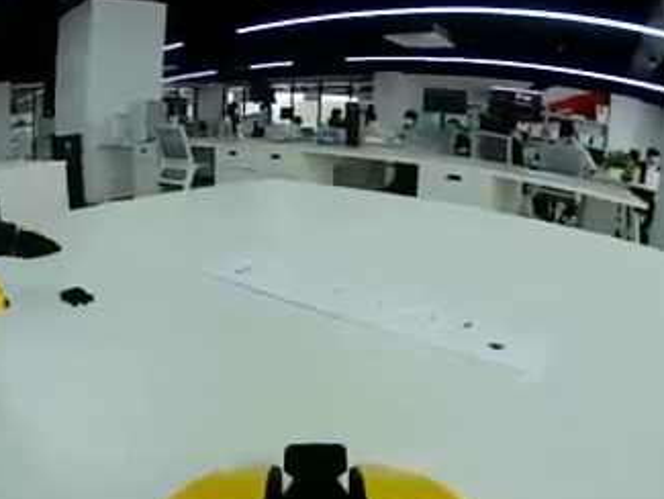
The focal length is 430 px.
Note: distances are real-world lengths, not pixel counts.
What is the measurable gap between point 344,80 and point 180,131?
265.9 centimetres

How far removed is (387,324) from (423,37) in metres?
5.260

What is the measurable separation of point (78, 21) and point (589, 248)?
5.430 meters

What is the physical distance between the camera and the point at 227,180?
3.187 m

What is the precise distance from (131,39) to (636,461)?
5402 mm

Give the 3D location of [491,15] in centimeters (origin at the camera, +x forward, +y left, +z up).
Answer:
(418.9, -182.2, 269.7)

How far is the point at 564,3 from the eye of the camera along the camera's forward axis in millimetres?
3555

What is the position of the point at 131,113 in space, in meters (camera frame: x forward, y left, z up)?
(4.030, 2.063, 1.459)

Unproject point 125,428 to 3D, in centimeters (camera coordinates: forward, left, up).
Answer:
(17.4, 9.7, -8.3)

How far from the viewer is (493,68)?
4.956 metres

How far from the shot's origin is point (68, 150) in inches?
163.70

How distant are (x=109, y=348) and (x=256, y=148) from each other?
2.909m

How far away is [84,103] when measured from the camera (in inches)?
158.41

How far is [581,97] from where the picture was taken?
4.637m

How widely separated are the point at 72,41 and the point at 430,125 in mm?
4314

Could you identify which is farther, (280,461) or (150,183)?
(150,183)

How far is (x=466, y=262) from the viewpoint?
465 mm

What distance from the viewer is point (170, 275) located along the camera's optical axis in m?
0.379

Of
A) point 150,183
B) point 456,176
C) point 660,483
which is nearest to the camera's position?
point 660,483

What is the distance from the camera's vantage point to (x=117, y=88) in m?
4.229

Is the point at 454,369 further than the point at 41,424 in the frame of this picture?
Yes

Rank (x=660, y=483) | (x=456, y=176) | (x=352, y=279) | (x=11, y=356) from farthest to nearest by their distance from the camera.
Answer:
(x=456, y=176), (x=352, y=279), (x=11, y=356), (x=660, y=483)

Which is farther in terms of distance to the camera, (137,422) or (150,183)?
(150,183)
